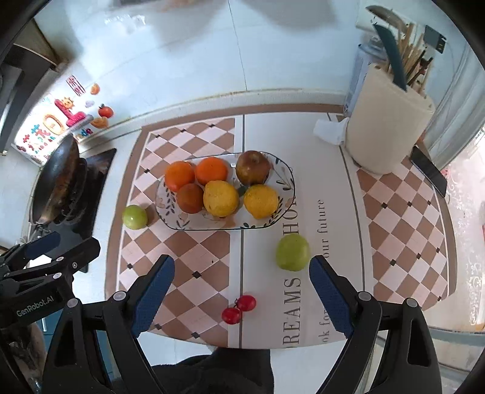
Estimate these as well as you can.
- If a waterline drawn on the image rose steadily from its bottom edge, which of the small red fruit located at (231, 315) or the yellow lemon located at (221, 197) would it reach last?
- The yellow lemon
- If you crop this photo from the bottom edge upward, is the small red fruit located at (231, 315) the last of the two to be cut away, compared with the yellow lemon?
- No
